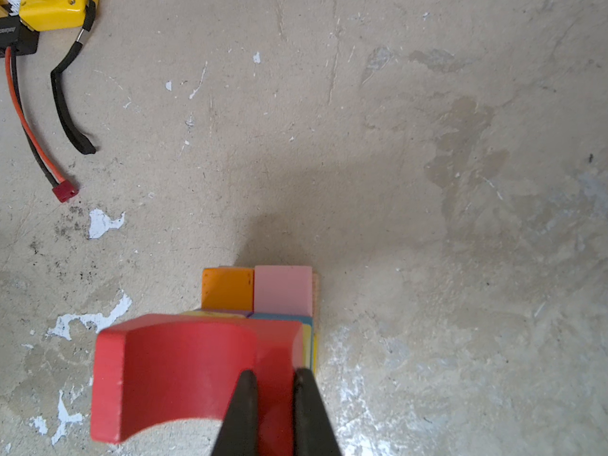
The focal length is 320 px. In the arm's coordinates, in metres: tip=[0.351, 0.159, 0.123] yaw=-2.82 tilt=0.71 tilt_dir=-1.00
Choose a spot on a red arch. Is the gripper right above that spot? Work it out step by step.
Red arch: at (181, 373)
Going straight down, the gripper lands at: (267, 391)
Offset right in the image ≈ -0.030 m
Offset up in the image ≈ 0.002 m
Image right, in the arm's axes = (cos(yaw), sin(yaw)) = (cos(-2.82), sin(-2.82)) = (-0.949, -0.316)
Image up, in the arm's axes = (-sin(yaw), cos(yaw)) = (0.316, -0.949)
Move = offset right × image right + offset up × image up = -0.030 × (-0.949, -0.316) + 0.002 × (0.316, -0.949) = (0.029, 0.008) m
Goal = tip + move = (0.351, 0.159) + (0.029, 0.008) = (0.380, 0.167) m
Distance to move = √(0.029² + 0.008²) = 0.030 m
Lined up (within 0.02 m)? 0.030 ≥ 0.02, so no
